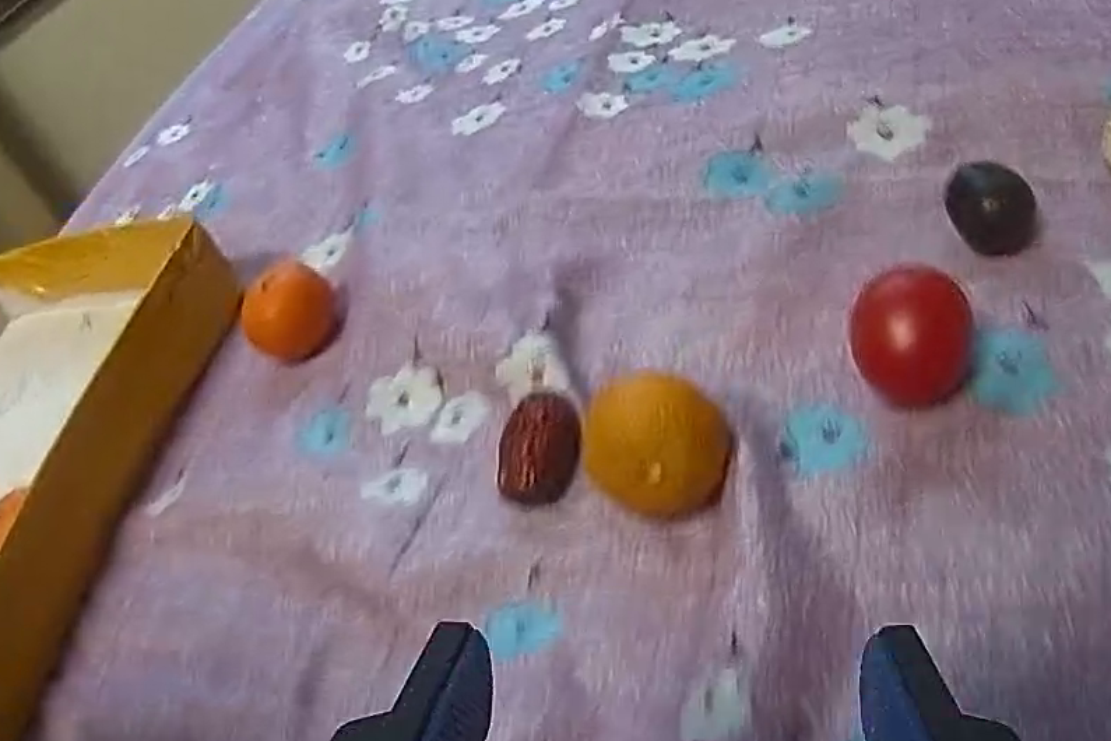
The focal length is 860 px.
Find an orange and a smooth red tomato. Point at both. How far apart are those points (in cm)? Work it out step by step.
Orange: pixel (660, 449), depth: about 18.2 cm
Smooth red tomato: pixel (909, 316), depth: about 18.3 cm
Offset in the image plane: about 6.2 cm
Depth offset = 18.3 - 18.2 = 0.1 cm
Total distance = sqrt(offset in the image plane^2 + depth offset^2) = sqrt(6.2^2 + 0.1^2) = 6.2 cm
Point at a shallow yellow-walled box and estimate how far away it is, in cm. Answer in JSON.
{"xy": [55, 373], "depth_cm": 34.1}
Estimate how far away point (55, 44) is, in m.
1.381
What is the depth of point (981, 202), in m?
0.208
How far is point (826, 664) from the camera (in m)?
0.166
